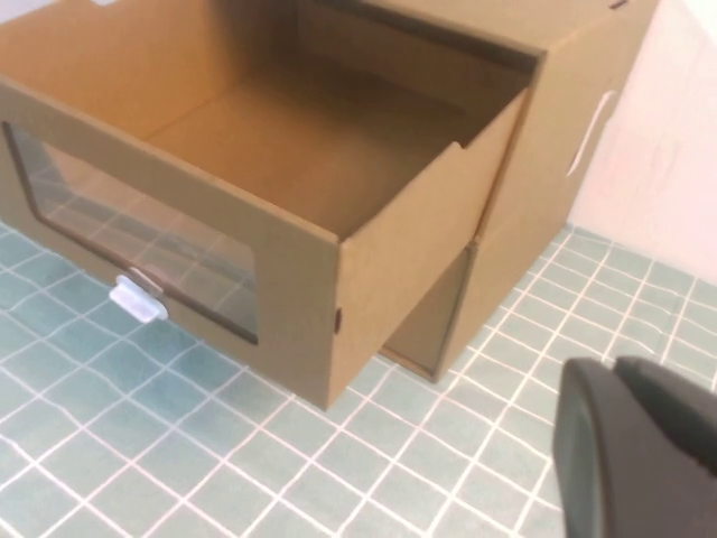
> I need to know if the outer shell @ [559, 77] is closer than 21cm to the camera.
No
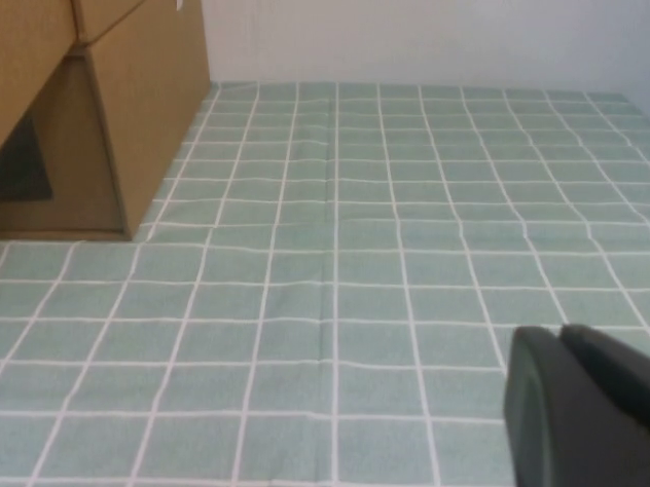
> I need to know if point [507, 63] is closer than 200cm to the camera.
Yes
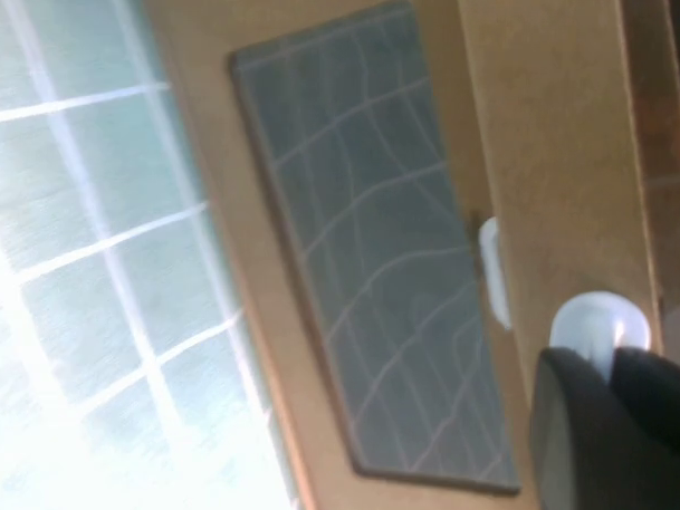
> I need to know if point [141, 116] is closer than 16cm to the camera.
No
